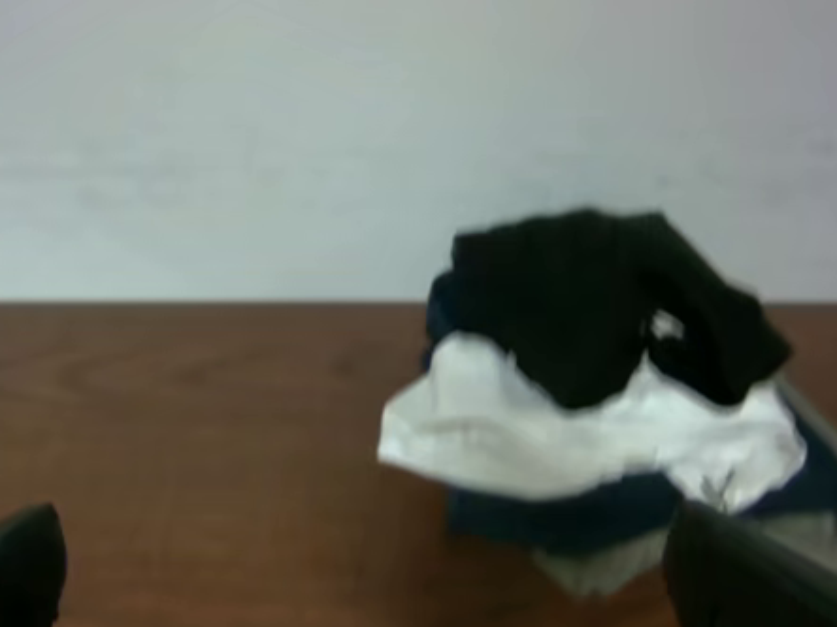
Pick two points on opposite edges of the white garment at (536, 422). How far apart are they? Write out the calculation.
Actual span ≈ 25.4 cm
Opposite edges: (389, 401), (801, 461)
Apparent span = sqrt((801 - 389)^2 + (461 - 401)^2) = 416 px
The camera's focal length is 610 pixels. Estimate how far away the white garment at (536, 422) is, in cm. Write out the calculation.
Depth = focal length * actual span / apparent span = 610 * 25.4 / 416 = 37.2 cm
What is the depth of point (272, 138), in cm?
50.7
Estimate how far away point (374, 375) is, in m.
0.534
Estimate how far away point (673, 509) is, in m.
0.374
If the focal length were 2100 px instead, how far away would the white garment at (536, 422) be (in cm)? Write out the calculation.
Depth = focal length * actual span / apparent span = 2100 * 25.4 / 416 = 128.2 cm
